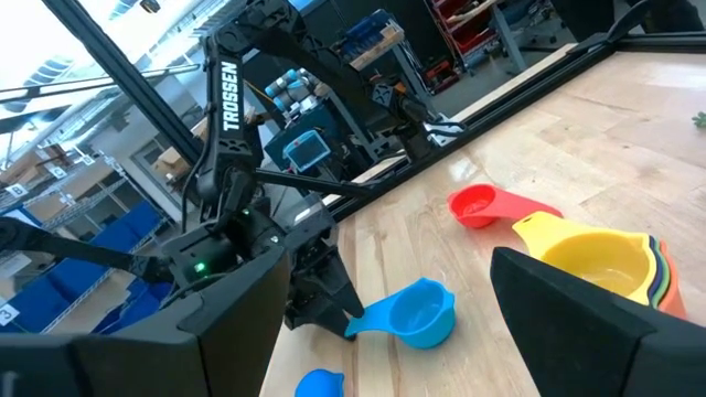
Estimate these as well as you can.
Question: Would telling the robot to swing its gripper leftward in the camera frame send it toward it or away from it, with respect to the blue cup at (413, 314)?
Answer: Away from it.

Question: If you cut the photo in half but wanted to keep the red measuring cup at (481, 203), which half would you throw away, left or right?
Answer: Left.

